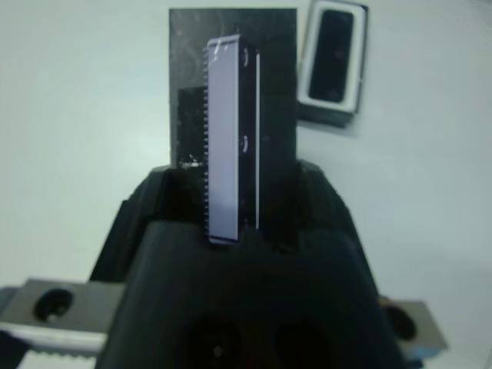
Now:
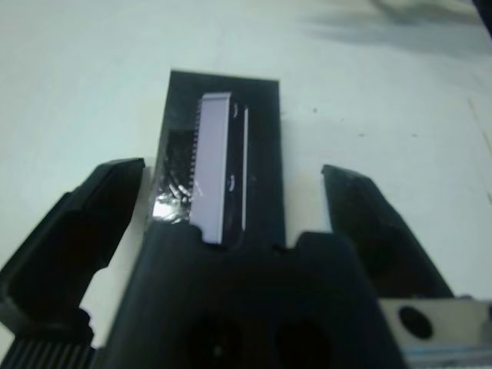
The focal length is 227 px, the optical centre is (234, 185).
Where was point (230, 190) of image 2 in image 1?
moved
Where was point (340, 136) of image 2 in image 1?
[408, 49]
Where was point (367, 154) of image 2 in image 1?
[424, 62]
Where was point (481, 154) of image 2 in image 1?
out of view
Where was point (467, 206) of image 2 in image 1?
[486, 106]
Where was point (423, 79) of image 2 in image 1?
[474, 26]
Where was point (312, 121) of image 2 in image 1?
[390, 37]
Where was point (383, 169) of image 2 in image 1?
[432, 73]
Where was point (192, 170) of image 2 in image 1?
moved
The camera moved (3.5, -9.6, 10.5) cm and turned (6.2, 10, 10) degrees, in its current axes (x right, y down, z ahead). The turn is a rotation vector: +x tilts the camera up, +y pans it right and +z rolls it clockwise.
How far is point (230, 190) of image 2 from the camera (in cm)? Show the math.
Match in image 1: it moved, so can't triangulate
Estimated depth ≈ 10.0 cm
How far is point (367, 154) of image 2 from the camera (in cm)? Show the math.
Match in image 1: (424, 62)
Lens distortion: small
With the camera's turn undone = (424, 62) rotated by (-6.2, -10, -10) degrees = (340, 80)
Shift in y = 80 - 154 = -74 px
Pixels from centre = 80 - 185 = -105 px
Depth = (focal length × move down - pixels from centre × move ahead) / shift = (227 × (-9.6) - (-105) × 10.5) / (-74) = (-2179.2 - (-1102.5)) / (-74) = -1076.7 / (-74) = 14.6 cm
